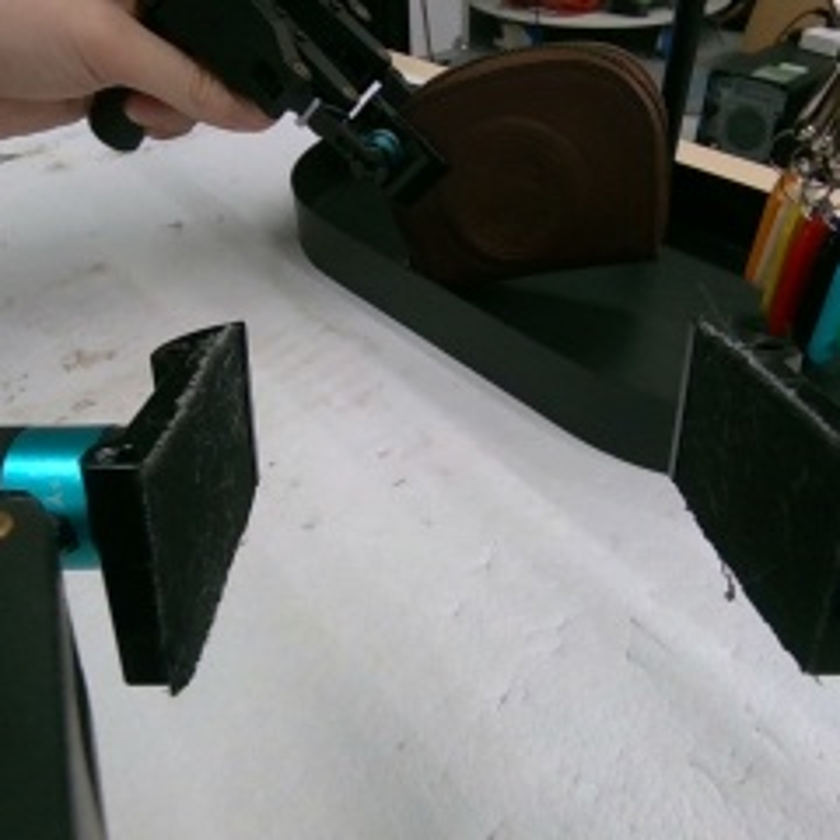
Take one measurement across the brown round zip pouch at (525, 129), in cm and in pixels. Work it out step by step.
Actual span ≈ 8.4 cm
Endpoints: (515, 49), (545, 271)
Span in the image = √((545 - 515)² + (271 - 49)²) = 224 px
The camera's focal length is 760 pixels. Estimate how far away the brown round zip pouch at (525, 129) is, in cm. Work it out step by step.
Depth = focal length · actual span / span in the image = 760 · 8.4 / 224 = 28.5 cm
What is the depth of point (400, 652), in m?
0.202
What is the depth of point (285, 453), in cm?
26.2
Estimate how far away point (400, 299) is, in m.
0.308
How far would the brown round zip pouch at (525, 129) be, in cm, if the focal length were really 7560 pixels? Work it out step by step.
Depth = focal length · actual span / span in the image = 7560 · 8.4 / 224 = 283.5 cm
